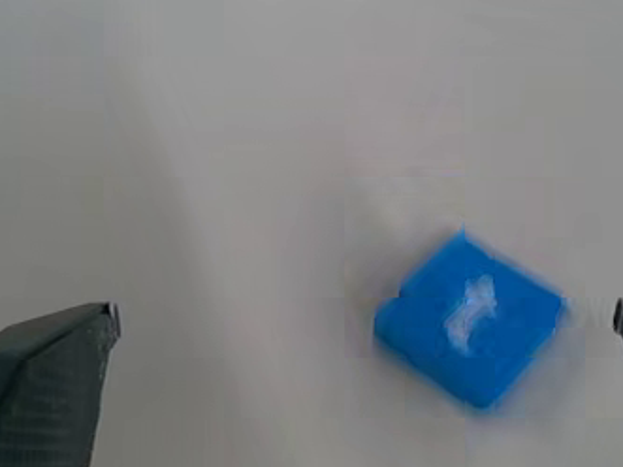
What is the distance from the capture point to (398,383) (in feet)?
0.549

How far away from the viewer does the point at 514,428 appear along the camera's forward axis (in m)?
0.157

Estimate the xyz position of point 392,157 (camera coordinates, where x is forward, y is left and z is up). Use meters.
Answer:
(0.208, -0.023, 0.021)

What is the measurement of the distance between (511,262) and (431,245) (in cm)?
2.0

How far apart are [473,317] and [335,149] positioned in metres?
0.069

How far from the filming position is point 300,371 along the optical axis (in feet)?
0.560

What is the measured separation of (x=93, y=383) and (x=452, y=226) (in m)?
0.118

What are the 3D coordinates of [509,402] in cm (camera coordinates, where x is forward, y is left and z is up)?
(16.1, -4.4, -3.7)

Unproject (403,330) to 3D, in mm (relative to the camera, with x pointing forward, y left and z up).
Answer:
(169, -21, -22)

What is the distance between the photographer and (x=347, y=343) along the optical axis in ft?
0.572

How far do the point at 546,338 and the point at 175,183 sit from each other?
0.355 ft

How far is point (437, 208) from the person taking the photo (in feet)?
0.641

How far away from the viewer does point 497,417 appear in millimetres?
159

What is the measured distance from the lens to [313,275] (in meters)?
0.187

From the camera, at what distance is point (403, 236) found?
0.627ft

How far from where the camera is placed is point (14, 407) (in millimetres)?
69
